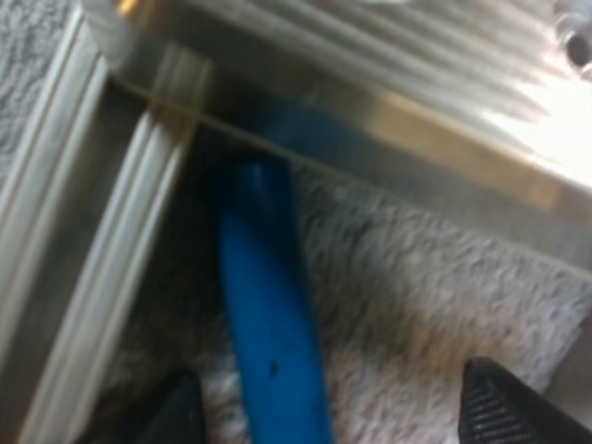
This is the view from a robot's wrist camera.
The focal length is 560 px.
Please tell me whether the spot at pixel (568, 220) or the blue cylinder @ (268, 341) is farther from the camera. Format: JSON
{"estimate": "blue cylinder @ (268, 341)"}

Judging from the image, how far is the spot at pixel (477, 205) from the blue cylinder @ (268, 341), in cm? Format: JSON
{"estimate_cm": 4.7}

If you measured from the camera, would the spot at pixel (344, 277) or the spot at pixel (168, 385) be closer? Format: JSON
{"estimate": "spot at pixel (168, 385)"}

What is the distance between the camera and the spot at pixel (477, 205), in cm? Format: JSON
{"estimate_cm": 9.6}

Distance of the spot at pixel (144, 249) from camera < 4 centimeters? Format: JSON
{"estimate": false}

